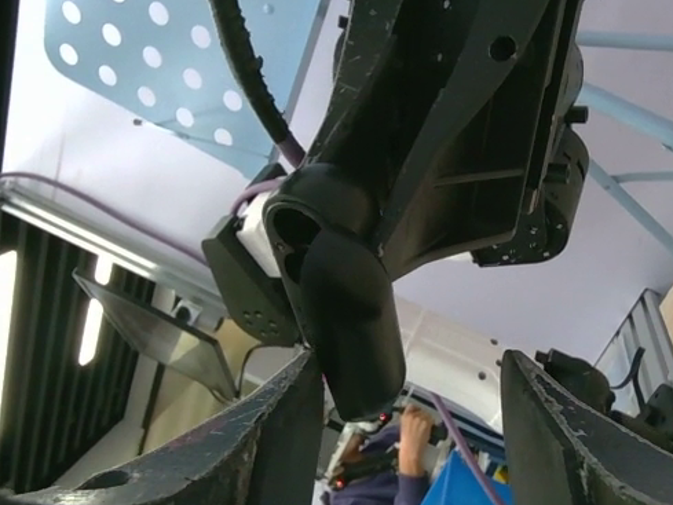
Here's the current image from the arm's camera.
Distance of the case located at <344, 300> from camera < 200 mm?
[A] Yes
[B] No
[A]
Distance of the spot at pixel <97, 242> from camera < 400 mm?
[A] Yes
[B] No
[B]
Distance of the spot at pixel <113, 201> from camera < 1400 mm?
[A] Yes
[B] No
[A]
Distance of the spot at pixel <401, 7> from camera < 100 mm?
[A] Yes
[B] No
[B]
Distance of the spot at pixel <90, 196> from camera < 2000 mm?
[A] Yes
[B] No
[A]
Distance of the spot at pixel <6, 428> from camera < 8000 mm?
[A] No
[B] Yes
[B]
